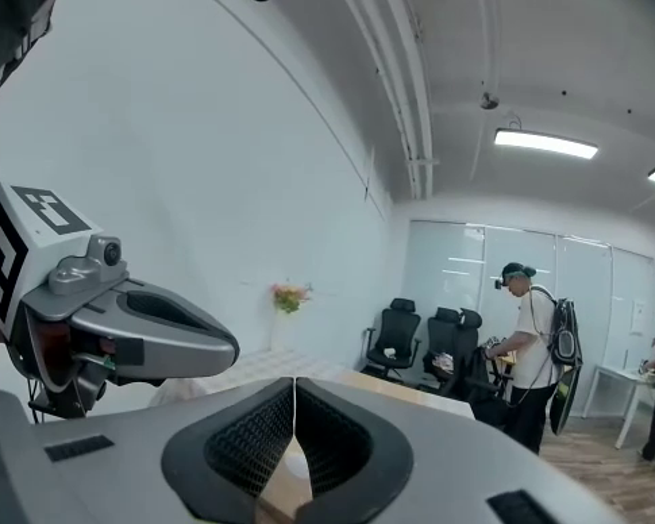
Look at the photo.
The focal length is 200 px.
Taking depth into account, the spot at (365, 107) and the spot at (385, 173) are ninety-seven centimetres apart.
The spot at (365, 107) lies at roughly one hundred eighty-six centimetres from the camera.
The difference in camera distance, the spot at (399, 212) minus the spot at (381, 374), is fifty-seven centimetres.
